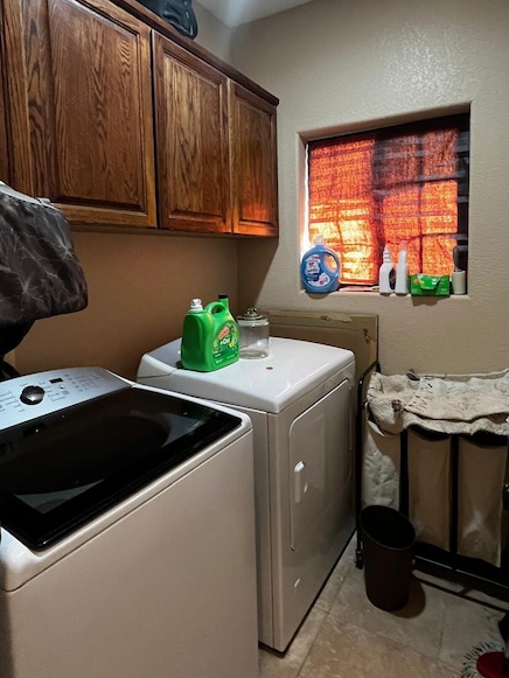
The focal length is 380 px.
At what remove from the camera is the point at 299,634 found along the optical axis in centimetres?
166

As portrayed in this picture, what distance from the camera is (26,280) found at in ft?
2.11

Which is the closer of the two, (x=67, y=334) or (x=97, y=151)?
(x=97, y=151)

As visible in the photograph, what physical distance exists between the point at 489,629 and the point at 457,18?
2.64 m

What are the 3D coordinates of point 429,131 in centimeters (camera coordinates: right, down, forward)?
(93, -111, 178)

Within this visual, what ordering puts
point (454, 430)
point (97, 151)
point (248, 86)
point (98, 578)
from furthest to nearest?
point (248, 86) → point (454, 430) → point (97, 151) → point (98, 578)

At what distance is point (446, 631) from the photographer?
1579 millimetres

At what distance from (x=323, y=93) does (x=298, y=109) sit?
0.17 metres

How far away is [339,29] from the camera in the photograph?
1.79 metres

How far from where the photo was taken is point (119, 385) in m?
1.48

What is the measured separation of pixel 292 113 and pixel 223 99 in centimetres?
52

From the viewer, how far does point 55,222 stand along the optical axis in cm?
71

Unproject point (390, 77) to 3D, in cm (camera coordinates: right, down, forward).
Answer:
(70, -135, 171)

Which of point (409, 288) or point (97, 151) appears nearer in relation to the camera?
point (97, 151)

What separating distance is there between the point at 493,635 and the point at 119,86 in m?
2.47

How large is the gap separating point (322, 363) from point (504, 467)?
2.75ft

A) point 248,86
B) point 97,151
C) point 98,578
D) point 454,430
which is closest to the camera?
point 98,578

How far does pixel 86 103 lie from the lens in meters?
1.21

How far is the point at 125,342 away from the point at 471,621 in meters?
1.87

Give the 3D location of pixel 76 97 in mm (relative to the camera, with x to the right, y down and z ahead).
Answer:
(-565, -784, 1186)

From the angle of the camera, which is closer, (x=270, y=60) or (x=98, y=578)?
(x=98, y=578)

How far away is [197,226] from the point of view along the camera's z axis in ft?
5.48

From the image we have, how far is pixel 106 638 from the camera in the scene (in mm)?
900
